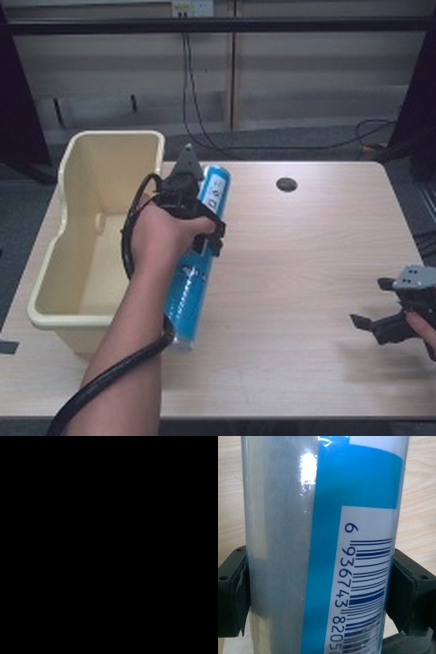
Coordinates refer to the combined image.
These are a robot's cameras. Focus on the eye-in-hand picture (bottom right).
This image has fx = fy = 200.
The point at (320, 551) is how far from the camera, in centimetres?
6.2 cm
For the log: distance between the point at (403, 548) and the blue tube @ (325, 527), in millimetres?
297 mm
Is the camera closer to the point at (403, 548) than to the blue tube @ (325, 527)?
no
